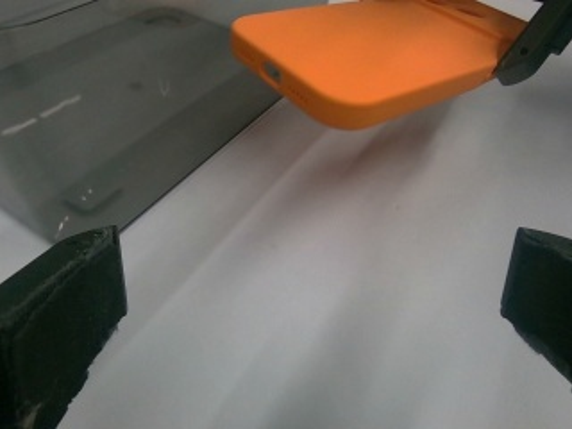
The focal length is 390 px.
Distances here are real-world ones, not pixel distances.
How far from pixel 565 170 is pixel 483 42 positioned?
0.407 ft

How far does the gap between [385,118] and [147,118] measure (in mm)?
158

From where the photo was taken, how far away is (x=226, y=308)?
0.541 feet

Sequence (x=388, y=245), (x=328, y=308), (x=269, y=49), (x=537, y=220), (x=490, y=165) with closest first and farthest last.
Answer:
1. (x=269, y=49)
2. (x=328, y=308)
3. (x=388, y=245)
4. (x=537, y=220)
5. (x=490, y=165)

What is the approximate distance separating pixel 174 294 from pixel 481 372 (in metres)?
0.132

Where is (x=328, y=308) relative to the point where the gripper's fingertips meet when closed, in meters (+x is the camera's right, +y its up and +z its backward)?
(0.011, -0.034, -0.057)

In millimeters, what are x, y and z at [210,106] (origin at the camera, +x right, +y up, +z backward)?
(-50, 71, -252)

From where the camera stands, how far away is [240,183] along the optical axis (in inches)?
8.37

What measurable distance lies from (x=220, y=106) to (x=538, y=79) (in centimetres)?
26.6

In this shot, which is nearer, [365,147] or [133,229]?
[133,229]

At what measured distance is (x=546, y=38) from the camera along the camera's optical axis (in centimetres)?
15.6

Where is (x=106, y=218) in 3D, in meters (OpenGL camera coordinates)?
(-0.086, -0.002, -0.184)

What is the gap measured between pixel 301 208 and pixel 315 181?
0.023 m

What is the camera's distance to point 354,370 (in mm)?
154

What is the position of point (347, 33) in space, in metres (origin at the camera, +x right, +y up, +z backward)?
(0.026, 0.078, -0.167)

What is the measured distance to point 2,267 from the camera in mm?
165

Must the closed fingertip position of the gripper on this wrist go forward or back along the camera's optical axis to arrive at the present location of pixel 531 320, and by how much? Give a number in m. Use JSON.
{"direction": "back", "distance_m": 0.035}

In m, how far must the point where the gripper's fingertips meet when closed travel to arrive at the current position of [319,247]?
0.078

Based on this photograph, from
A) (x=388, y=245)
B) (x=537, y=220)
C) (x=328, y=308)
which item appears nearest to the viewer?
(x=328, y=308)

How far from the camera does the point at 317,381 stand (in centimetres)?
15.0

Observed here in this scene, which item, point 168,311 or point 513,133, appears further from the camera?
point 513,133

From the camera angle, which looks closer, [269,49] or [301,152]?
[269,49]

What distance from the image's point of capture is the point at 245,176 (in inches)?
8.52

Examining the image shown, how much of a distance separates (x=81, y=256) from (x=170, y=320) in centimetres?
9.5

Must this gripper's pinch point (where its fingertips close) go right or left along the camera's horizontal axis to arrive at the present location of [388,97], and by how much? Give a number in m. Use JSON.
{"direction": "right", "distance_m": 0.027}

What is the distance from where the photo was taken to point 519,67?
0.532 ft

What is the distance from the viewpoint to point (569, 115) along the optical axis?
293 millimetres
